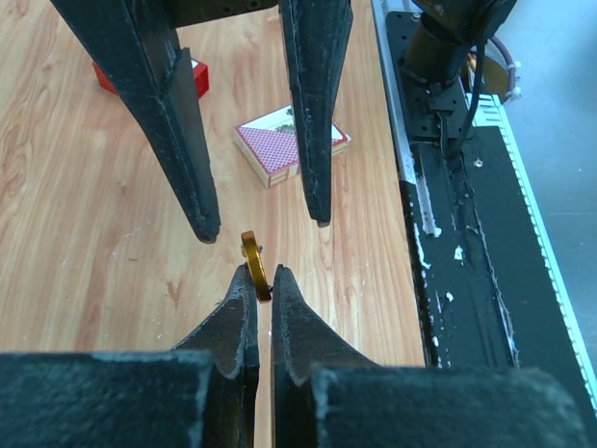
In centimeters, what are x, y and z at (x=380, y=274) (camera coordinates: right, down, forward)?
(7.1, 4.4, 36.8)

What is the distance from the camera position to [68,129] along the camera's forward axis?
39.4 centimetres

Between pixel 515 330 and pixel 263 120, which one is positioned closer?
pixel 515 330

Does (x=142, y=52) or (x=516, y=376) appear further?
(x=142, y=52)

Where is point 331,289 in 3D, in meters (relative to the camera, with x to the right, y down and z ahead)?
(0.027, 0.055, 0.355)

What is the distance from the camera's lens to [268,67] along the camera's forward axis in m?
0.47

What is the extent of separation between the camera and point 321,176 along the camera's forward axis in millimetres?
116

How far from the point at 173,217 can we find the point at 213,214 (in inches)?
10.05

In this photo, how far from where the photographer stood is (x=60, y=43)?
44.5cm

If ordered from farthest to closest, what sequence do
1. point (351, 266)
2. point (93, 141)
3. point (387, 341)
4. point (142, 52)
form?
point (93, 141), point (351, 266), point (387, 341), point (142, 52)

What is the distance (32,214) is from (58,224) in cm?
2.6

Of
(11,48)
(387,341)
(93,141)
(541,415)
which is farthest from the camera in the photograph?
(11,48)

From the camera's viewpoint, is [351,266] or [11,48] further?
[11,48]

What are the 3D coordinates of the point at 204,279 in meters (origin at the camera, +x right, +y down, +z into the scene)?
(-0.079, 0.047, 0.343)

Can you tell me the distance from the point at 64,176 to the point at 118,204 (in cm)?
6.1

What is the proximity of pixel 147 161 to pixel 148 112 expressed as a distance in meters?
0.31

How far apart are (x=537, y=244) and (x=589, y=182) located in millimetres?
108

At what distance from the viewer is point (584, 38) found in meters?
0.56

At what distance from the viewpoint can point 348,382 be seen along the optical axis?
0.03m

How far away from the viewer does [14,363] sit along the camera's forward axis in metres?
0.03

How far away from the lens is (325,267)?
1.191ft

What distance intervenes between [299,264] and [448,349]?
13.8 centimetres

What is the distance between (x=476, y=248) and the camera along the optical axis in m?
0.39
